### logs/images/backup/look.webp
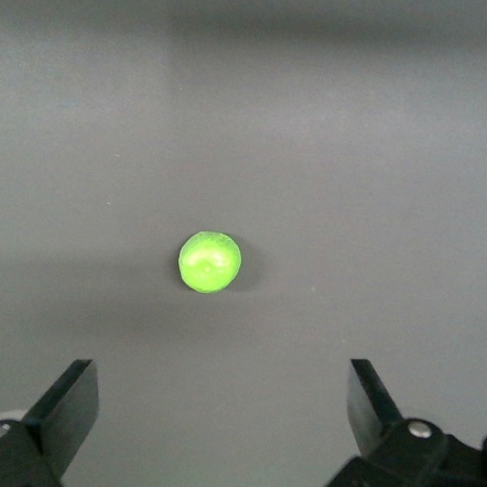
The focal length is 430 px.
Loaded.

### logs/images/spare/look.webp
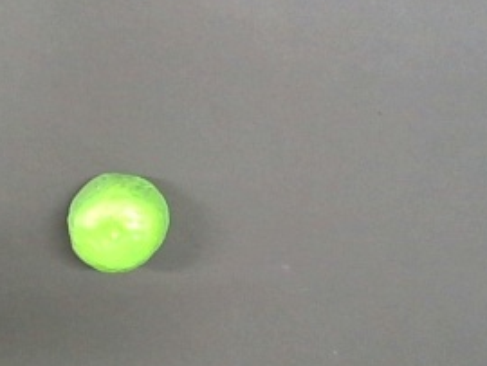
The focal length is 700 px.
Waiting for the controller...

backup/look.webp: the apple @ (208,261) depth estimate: 490 mm
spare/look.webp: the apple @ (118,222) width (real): 75 mm
